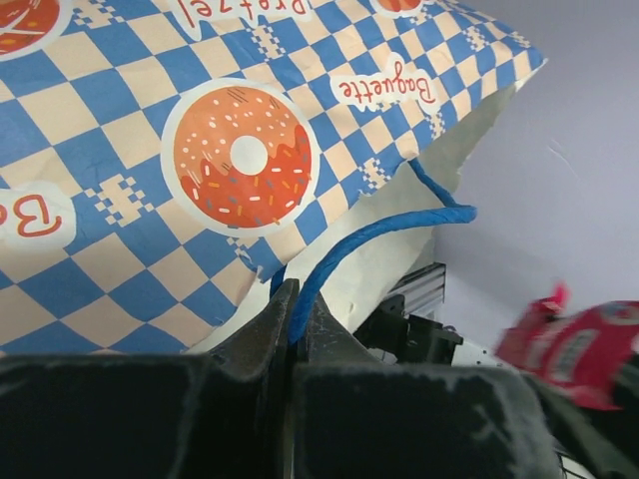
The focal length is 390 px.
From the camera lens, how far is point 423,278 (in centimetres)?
81.3

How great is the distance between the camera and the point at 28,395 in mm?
33

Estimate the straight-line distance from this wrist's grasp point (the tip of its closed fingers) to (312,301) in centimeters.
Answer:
3.6

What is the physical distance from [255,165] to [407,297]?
27.41 inches

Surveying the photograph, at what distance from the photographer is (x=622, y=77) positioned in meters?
0.623

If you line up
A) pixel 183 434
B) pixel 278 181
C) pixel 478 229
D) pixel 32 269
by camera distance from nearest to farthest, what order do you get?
pixel 183 434 < pixel 32 269 < pixel 278 181 < pixel 478 229

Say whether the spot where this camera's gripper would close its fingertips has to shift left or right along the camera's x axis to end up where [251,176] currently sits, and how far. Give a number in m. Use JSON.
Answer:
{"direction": "left", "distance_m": 0.022}

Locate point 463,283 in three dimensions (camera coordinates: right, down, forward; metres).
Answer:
(0.321, 0.092, 0.862)

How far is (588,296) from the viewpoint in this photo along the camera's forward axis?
70.8 cm

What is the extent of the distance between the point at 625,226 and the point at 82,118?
0.803 meters

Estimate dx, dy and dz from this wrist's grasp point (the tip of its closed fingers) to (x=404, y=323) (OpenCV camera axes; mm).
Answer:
(135, 110, 466)

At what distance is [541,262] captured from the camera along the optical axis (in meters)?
0.749

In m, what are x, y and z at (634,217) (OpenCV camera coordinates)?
(0.527, -0.042, 0.643)

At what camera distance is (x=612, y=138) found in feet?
2.110

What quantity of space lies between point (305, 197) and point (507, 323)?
81.6 cm

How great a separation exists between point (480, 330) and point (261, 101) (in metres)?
0.856

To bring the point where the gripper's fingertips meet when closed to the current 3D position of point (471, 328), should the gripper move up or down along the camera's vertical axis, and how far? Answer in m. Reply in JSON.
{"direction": "down", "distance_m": 0.174}

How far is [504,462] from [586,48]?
828 mm

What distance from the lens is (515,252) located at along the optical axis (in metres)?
0.777

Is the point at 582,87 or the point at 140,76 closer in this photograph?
the point at 140,76

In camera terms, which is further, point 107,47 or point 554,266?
point 554,266

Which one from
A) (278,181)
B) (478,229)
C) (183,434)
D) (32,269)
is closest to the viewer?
(183,434)

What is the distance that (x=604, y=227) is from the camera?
0.672 meters

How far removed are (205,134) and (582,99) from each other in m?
0.761

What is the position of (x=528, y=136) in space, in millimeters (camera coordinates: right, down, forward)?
(393, -198, 724)

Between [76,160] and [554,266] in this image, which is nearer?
[76,160]

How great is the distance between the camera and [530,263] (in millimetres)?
763
